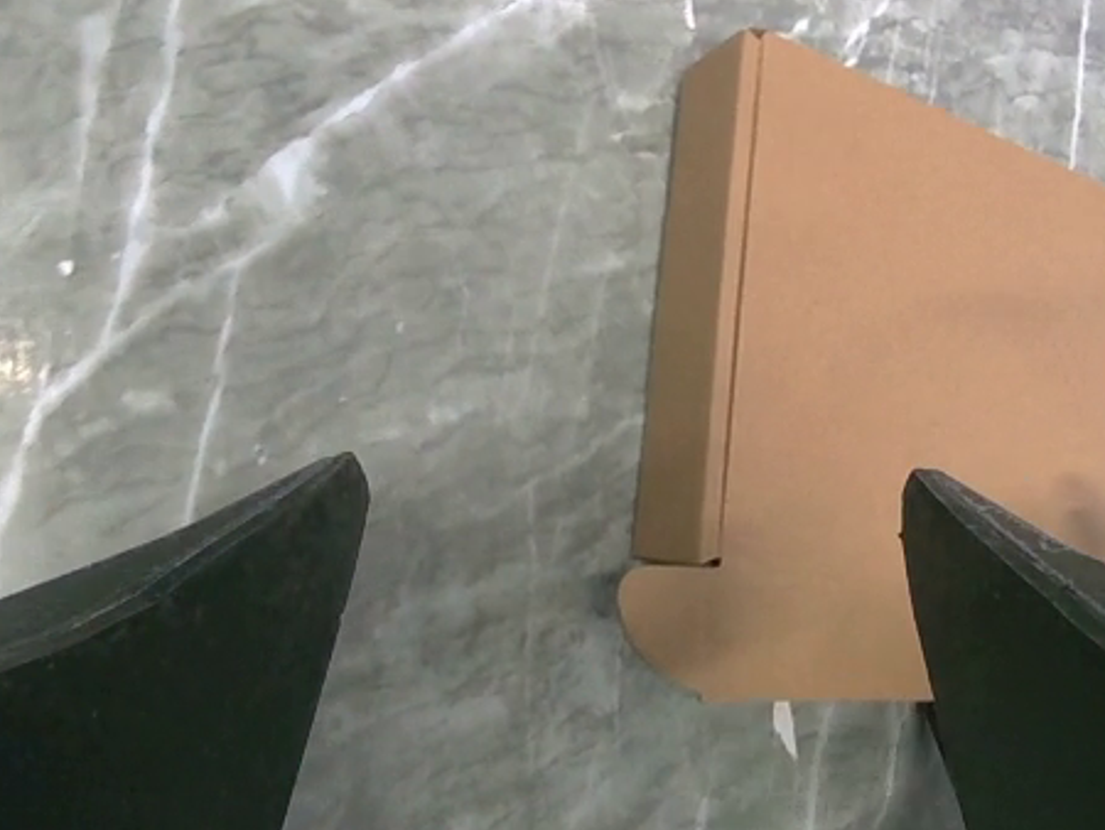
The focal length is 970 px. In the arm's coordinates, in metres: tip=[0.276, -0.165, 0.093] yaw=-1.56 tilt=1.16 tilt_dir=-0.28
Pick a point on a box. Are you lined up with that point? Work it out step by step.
Box: pixel (902, 290)
Where the gripper would land if it went straight down: (444, 503)
Error right in the picture ≈ 0.109 m
Error up in the picture ≈ 0.059 m
Picture right, in the arm's axes = (cos(yaw), sin(yaw)) = (cos(-1.56), sin(-1.56)) = (0.011, -1.000)
Picture up, in the arm's axes = (-sin(yaw), cos(yaw)) = (1.000, 0.011)
Move = error right × picture right + error up × picture up = 0.109 × (0.011, -1.000) + 0.059 × (1.000, 0.011) = (0.060, -0.108) m
Goal = tip + move = (0.276, -0.165) + (0.060, -0.108) = (0.336, -0.273) m
Length of the move = √(0.060² + (-0.108)²) = 0.124 m
Lined up (within 0.02 m)? 0.124 ≥ 0.02, so no
